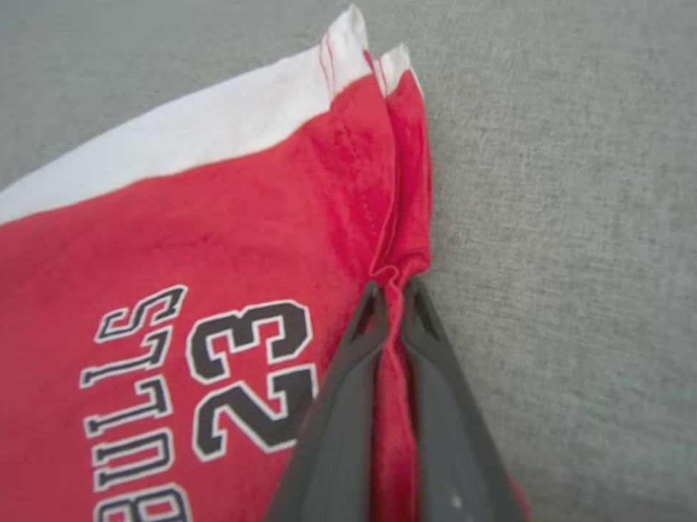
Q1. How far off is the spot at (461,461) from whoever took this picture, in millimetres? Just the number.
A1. 54

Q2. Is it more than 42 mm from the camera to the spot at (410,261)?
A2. yes

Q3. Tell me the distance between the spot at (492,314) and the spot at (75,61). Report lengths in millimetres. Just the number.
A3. 247

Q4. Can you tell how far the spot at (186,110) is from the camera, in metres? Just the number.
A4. 0.146

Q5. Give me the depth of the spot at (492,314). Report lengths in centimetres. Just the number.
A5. 9.0

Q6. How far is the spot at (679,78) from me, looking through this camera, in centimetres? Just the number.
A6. 10.3

